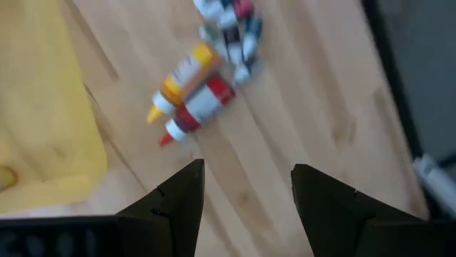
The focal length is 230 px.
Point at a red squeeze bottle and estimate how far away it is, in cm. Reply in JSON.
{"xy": [211, 98], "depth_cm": 27.7}
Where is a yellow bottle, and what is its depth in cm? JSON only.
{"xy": [182, 81], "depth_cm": 27.0}
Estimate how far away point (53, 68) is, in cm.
28.9
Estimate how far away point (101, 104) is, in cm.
30.3
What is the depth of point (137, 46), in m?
0.289
